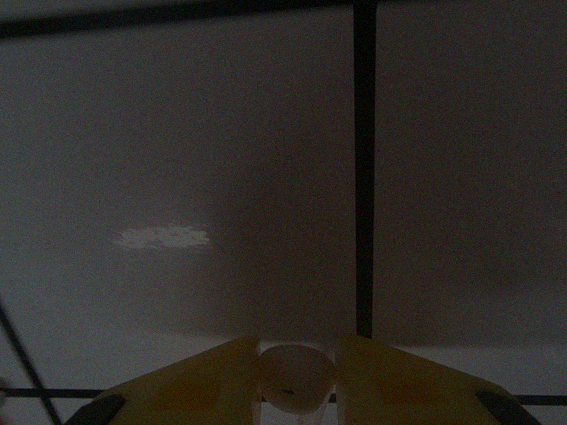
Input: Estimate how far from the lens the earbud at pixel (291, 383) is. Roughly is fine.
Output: 9 cm
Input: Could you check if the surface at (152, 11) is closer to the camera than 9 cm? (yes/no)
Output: Yes
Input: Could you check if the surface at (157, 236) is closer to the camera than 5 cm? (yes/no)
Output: No
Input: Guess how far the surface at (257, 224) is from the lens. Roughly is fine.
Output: 9 cm
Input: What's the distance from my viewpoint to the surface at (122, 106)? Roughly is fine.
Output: 8 cm
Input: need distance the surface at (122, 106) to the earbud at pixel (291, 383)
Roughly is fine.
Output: 7 cm
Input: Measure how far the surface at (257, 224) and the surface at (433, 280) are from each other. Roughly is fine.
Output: 4 cm
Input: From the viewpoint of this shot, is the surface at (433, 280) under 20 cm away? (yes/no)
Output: Yes
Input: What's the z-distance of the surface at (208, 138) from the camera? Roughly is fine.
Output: 8 cm
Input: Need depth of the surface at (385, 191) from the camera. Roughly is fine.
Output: 8 cm
